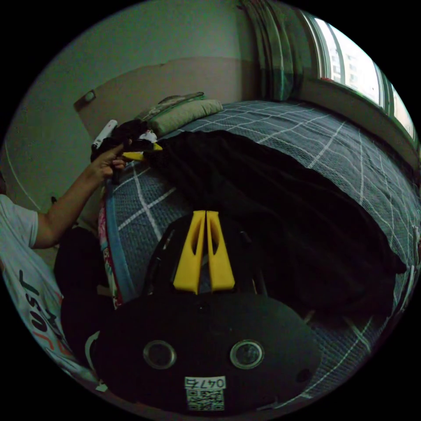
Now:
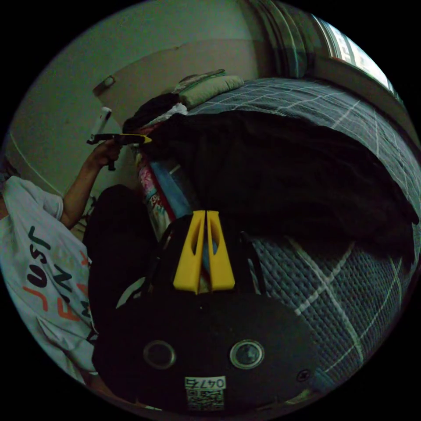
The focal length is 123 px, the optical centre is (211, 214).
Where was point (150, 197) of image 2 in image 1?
[103, 249]
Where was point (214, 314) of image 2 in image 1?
on the gripper
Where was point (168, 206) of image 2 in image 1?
[114, 268]
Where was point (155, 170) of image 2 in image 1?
[108, 219]
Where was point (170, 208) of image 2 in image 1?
[115, 271]
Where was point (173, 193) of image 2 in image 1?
[117, 255]
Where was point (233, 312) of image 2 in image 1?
on the gripper
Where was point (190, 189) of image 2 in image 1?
[131, 255]
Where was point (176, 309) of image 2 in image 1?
on the gripper
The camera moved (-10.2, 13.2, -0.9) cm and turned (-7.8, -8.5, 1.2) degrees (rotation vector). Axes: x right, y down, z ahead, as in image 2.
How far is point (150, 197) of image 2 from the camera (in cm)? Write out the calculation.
In image 1: (103, 249)
Lens distortion: too large to triangulate
Depth by eye ≈ 37.3 cm
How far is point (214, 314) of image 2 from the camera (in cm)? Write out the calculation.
In image 1: it moves with the camera, so can't triangulate
Depth by eye ≈ 4.3 cm
